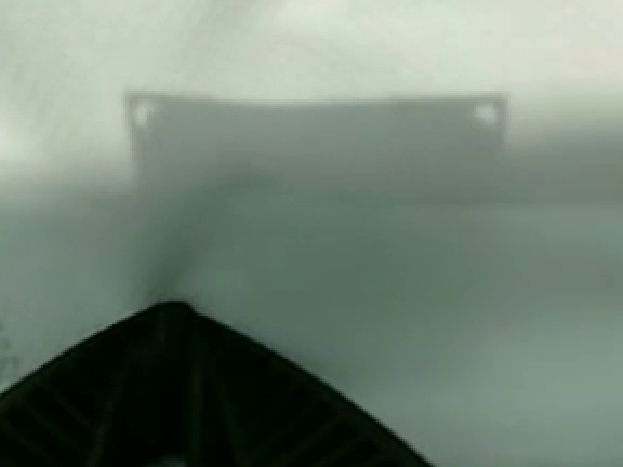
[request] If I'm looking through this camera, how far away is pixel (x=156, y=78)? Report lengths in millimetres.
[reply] Roughly 122 millimetres
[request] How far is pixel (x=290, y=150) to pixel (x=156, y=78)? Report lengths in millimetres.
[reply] Roughly 19 millimetres
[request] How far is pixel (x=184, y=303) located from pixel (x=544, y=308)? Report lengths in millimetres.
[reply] Roughly 49 millimetres
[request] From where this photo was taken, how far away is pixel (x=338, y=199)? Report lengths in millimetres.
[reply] Roughly 129 millimetres
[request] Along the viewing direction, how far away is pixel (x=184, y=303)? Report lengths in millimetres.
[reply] Roughly 131 millimetres
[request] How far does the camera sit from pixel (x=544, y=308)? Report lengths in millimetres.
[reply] Roughly 137 millimetres
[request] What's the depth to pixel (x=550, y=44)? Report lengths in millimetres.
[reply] Roughly 124 millimetres
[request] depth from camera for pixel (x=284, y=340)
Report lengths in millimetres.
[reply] Roughly 135 millimetres
